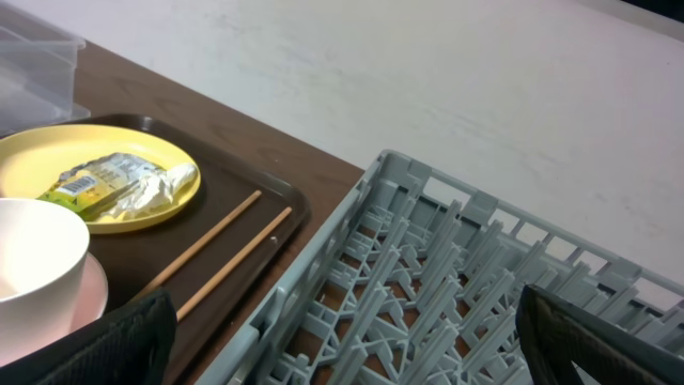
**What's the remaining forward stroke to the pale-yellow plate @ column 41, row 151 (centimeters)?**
26.9 cm

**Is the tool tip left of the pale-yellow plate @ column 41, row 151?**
nope

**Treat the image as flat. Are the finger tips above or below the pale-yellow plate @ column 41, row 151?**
below

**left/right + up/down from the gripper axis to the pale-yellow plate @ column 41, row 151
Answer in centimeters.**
left 31.2 cm / down 4.0 cm

